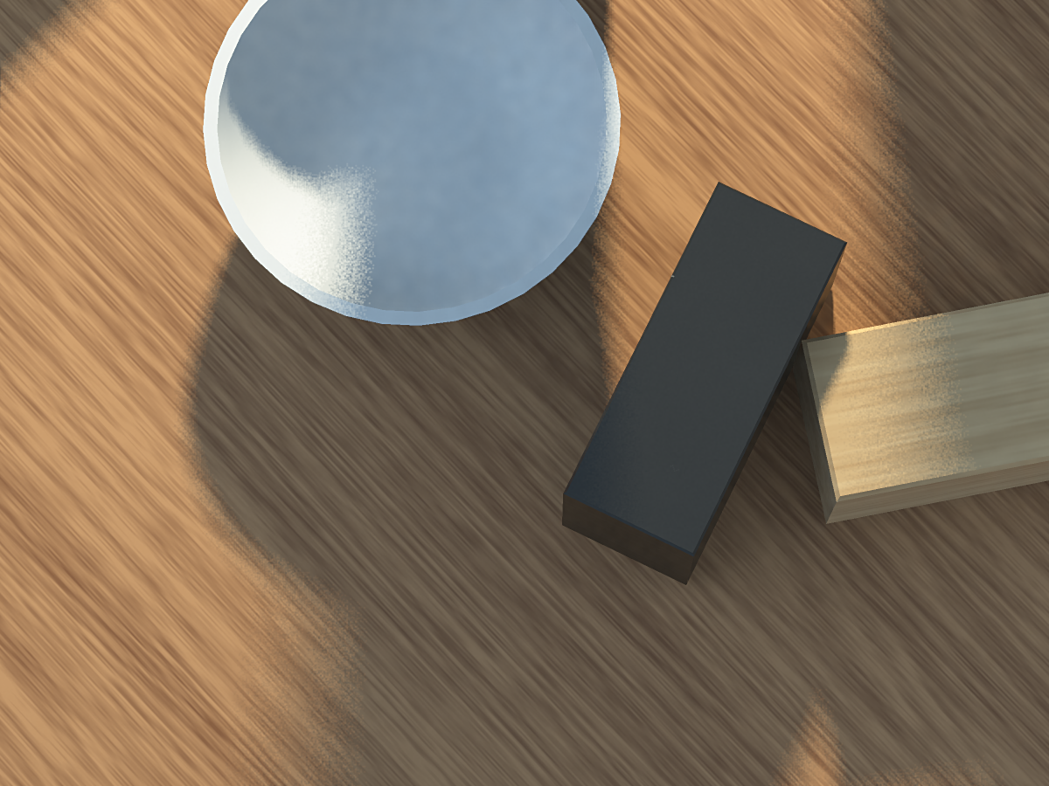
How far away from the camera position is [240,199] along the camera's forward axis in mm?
771

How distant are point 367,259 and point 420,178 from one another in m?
0.02

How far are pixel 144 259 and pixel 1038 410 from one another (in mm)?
199

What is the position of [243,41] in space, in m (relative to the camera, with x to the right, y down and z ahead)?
(-0.061, -0.076, 0.775)

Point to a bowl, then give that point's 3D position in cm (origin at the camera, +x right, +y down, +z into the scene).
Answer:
[412,148], at (-2.5, -5.4, 79.4)

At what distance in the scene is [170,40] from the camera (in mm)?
804

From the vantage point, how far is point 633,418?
2.441ft

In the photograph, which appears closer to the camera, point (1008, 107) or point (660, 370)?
point (660, 370)

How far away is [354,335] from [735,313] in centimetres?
9.2

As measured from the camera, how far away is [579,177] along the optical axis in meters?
0.78

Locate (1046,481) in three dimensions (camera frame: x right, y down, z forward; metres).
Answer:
(0.114, 0.019, 0.783)

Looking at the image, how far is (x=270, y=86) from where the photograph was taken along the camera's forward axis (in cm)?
78.7

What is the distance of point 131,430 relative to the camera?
786 millimetres

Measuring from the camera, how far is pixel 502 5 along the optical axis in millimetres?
788

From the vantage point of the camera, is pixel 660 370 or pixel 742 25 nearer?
pixel 660 370

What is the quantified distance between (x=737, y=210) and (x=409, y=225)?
0.08 m

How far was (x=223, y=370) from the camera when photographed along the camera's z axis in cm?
78.8
